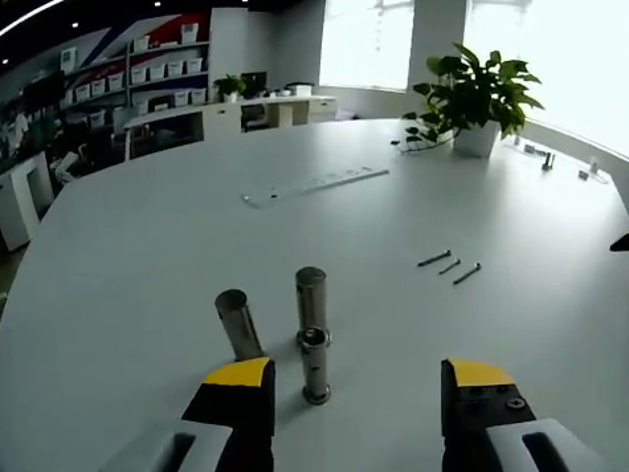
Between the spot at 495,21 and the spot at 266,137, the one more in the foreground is the spot at 266,137.
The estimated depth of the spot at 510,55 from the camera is 159 cm.
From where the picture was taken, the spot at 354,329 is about 21 cm away.
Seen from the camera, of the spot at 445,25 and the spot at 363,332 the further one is the spot at 445,25.
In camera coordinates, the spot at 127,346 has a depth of 19 cm.
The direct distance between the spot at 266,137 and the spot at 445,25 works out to 246 cm.
